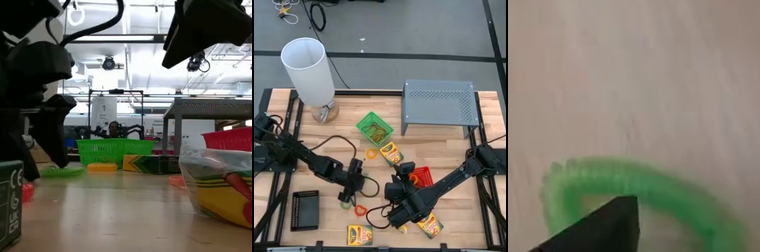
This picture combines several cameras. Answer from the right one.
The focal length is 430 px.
Who is nearer to the camera, the point at (611, 240) or the point at (593, 198)? Use a full sentence.
From the camera's viewpoint, the closer of the point at (611, 240) and the point at (593, 198) is the point at (611, 240).
From where this photo was taken, how far away is the point at (533, 94)? Measure in centimeters. Use a full sentence.
The estimated depth of the point at (533, 94) from the camera is 12.7 centimeters.
From this vantage point, how far off is the point at (735, 95)? Measure in centimeters. Use a full sentence.
Looking through the camera, the point at (735, 95) is about 10.6 centimeters away.
I need to know if the point at (705, 240) is closer than 7 centimeters to the camera.
No.
What's the depth to the point at (598, 74)? Measure in centimeters. Use a full sentence.
The point at (598, 74) has a depth from the camera of 12.0 centimeters.
